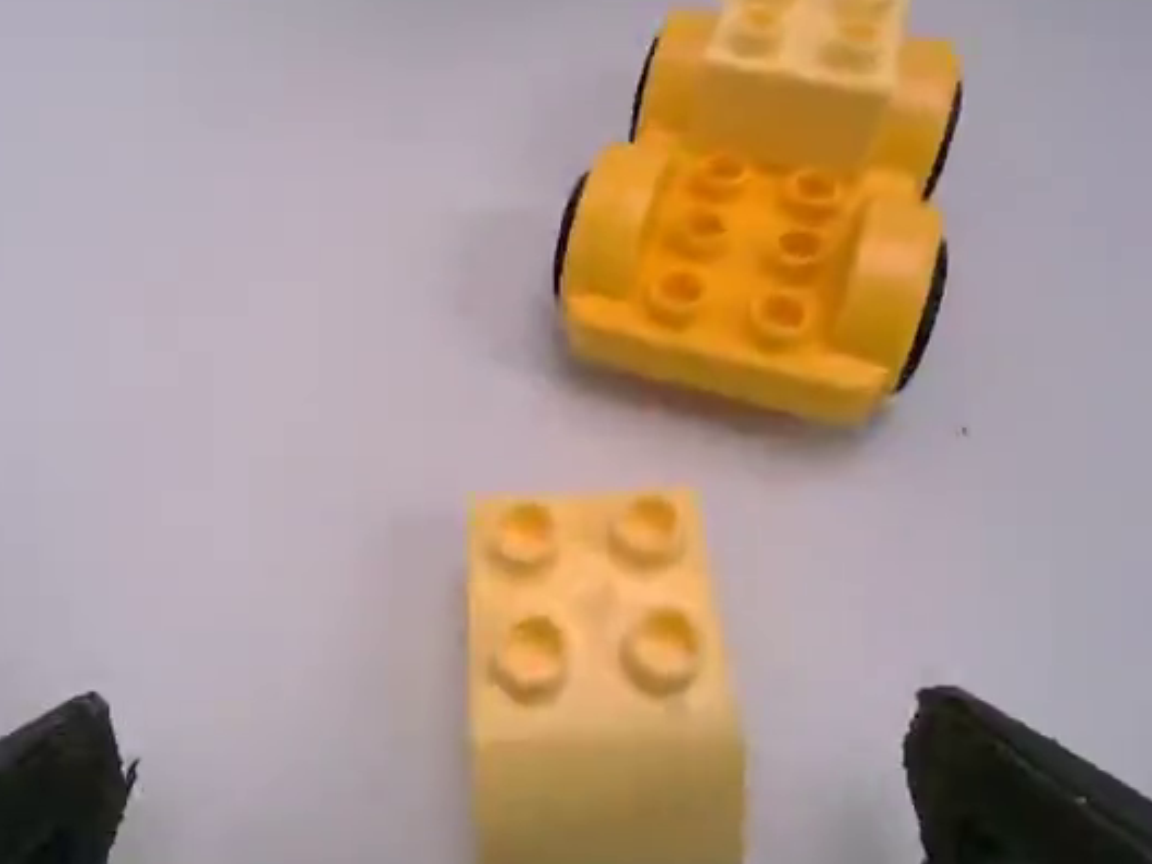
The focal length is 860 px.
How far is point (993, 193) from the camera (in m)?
0.182
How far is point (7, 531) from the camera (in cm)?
14.3
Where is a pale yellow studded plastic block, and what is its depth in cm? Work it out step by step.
Location: (607, 742)
Endpoints: (471, 701), (732, 690)
Span in the image = √((732 - 471)² + (701 - 690)²) = 261 px
True span ≈ 3.0 cm
Distance = focal length · true span / span in the image = 860 · 3.0 / 261 = 9.9 cm
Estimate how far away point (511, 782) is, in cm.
9.7
